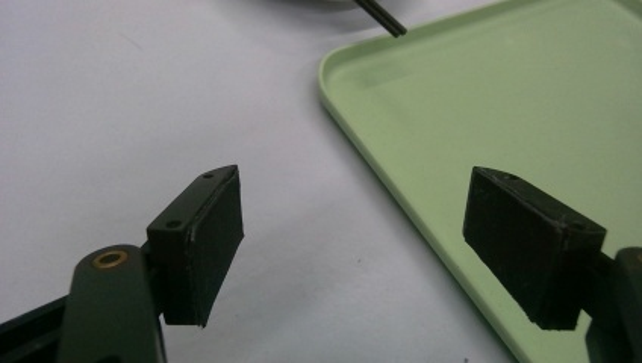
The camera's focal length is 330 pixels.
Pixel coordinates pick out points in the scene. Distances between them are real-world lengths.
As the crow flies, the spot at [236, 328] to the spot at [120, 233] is 7 centimeters.
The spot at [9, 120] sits 16 centimeters from the camera.
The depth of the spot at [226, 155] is 17 centimeters.
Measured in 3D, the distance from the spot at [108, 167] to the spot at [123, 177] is 1 centimeter.
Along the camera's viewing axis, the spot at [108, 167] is 16 centimeters out.
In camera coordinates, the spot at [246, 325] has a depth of 14 centimeters.
